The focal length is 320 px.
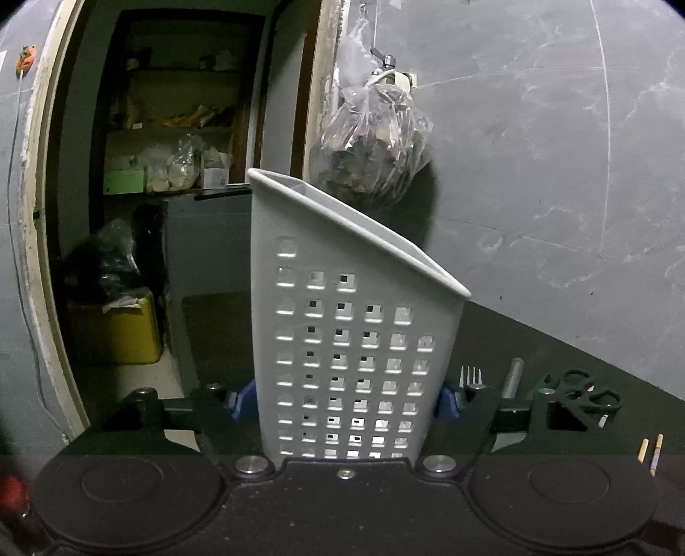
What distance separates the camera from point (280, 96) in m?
1.403

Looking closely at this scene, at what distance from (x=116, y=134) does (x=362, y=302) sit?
1990 millimetres

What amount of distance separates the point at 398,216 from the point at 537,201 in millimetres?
346

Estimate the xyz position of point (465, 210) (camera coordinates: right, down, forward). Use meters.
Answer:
(0.226, -0.162, 0.562)

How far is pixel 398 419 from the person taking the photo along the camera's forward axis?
0.113 metres

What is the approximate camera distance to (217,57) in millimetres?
1430

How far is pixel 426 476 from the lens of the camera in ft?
0.177

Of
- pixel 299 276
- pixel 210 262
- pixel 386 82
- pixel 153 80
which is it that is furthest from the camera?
pixel 153 80

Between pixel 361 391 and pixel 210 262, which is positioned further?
pixel 210 262

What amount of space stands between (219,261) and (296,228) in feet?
3.492

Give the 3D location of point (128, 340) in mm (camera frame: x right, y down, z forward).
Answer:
(-1083, 222, 1333)

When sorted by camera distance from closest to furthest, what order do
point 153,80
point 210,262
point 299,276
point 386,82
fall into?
point 299,276
point 386,82
point 210,262
point 153,80

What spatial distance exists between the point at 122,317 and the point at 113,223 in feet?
1.697

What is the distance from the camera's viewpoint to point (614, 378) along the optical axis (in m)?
0.306

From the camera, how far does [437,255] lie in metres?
0.637

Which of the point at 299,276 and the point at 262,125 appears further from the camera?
the point at 262,125

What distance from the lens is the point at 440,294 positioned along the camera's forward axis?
0.320 feet

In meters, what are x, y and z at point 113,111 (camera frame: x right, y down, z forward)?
(-1.305, -1.042, 1.226)

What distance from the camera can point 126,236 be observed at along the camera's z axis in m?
1.371

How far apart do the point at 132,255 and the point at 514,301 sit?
5.355 ft

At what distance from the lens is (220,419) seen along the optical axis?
0.083 m

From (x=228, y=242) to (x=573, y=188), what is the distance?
1016mm

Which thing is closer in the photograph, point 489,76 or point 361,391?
point 361,391
